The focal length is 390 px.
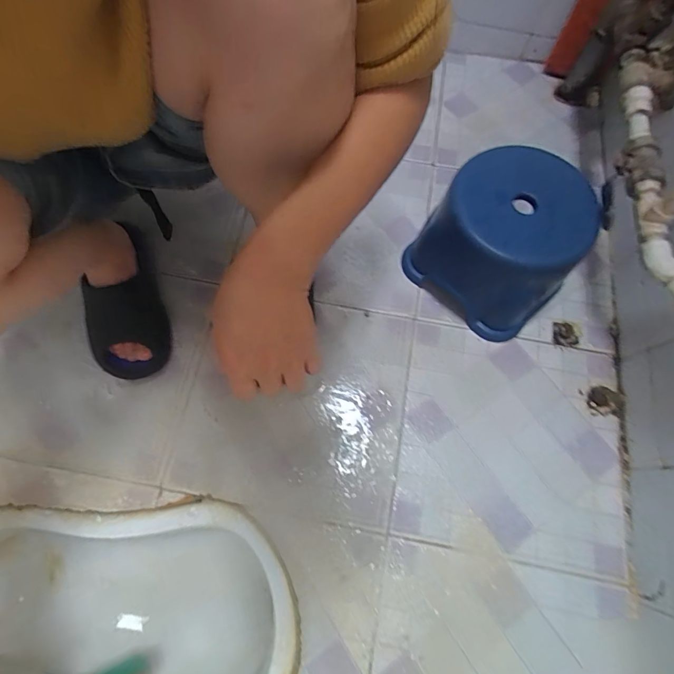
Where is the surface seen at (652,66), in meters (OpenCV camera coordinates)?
(0.420, -0.361, 0.521)

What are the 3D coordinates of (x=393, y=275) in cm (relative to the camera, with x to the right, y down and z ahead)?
(8.8, -9.7, 61.5)

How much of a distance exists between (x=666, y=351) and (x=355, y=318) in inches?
15.14

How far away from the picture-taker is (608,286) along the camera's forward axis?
57.7 centimetres

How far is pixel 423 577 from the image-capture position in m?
0.471

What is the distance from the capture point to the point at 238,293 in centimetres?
27.7

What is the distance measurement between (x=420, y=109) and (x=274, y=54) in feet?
0.525

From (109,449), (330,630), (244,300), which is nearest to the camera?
(244,300)

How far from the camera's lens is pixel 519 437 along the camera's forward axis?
521 millimetres

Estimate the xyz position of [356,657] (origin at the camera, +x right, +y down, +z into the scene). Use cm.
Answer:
(2.2, 36.3, 44.2)

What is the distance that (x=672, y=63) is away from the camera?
505mm

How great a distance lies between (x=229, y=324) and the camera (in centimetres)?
27.8

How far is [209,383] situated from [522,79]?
2.588 feet

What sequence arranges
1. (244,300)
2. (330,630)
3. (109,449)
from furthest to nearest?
(109,449)
(330,630)
(244,300)

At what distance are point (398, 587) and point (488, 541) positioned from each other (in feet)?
0.406

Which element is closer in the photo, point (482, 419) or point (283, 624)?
point (283, 624)

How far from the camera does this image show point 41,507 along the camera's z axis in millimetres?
489

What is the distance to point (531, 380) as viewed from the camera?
547 mm

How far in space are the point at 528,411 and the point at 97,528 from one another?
23.18 inches

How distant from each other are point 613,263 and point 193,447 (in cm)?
66.0

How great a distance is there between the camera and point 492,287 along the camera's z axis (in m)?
0.530

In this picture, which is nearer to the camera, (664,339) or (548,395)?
(664,339)

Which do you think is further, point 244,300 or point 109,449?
point 109,449
